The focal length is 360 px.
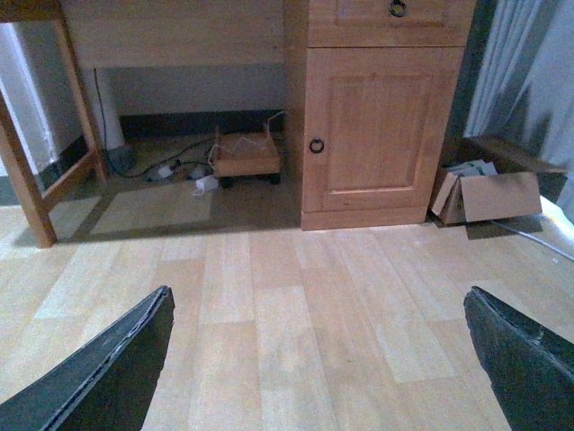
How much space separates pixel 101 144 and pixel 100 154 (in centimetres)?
4.2

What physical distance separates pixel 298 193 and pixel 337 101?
32.7 cm

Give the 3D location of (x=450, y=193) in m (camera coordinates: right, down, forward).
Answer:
(0.501, -0.066, 1.096)

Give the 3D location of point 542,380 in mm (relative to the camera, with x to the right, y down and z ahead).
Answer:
(53, 34, 73)

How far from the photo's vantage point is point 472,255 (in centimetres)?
101.3

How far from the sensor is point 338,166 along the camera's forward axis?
1019 mm

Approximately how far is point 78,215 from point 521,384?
4.610 ft

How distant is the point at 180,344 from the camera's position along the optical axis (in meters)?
0.764

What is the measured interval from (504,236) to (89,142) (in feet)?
4.998

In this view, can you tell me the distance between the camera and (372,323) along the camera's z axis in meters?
0.806

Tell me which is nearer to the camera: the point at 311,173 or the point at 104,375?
the point at 104,375

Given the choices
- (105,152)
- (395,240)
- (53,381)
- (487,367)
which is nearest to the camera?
(53,381)

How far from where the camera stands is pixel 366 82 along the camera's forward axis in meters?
0.918

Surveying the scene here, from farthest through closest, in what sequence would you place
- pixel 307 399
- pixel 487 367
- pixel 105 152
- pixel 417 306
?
pixel 105 152 > pixel 417 306 > pixel 307 399 > pixel 487 367

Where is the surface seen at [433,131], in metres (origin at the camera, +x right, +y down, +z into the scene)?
(0.408, -0.234, 0.999)

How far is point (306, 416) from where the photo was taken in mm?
619

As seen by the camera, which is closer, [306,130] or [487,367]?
[487,367]

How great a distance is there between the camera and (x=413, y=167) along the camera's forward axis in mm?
1046

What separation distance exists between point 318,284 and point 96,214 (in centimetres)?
83.8

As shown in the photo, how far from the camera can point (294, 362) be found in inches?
28.25

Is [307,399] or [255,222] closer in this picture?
[307,399]

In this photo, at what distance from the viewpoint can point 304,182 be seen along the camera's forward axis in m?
1.031

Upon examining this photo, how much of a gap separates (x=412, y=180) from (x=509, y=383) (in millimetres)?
1043
